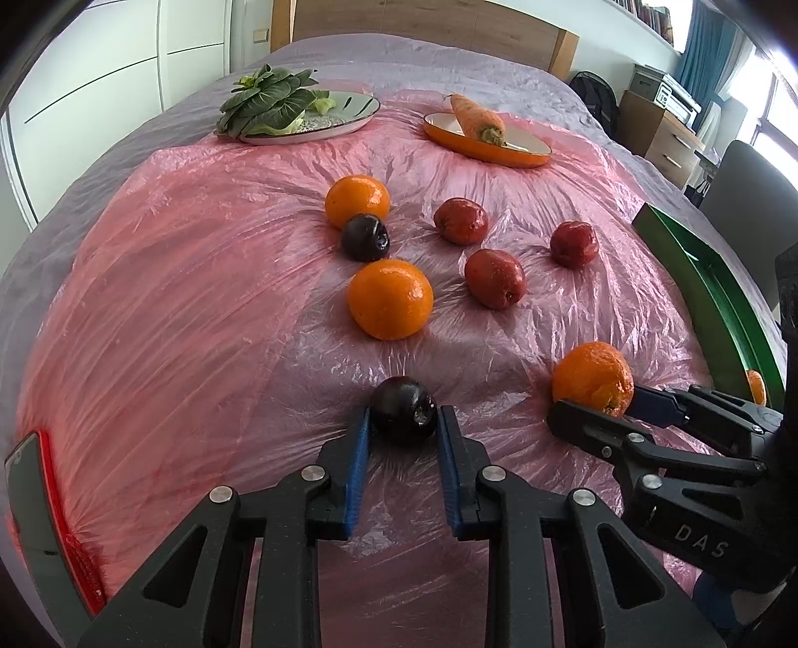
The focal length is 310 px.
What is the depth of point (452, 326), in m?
0.146
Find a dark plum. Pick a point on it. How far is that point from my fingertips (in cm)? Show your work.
Where the fingertips would meet: at (399, 416), depth ≈ 13.1 cm
Dark plum: at (404, 415), depth ≈ 10.6 cm
Ahead = object depth − fingertip depth = 10.6 − 13.1 = -2.5 cm
Right of the fingertips ≈ 0.2 cm
Down from the fingertips ≈ -0.7 cm
Straight-line distance = √(ahead² + right² + down²) = √((-2.5)² + 0.2² + (-0.7)²) = 2.6 cm
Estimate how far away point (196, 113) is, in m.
0.314
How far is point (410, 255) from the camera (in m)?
0.169
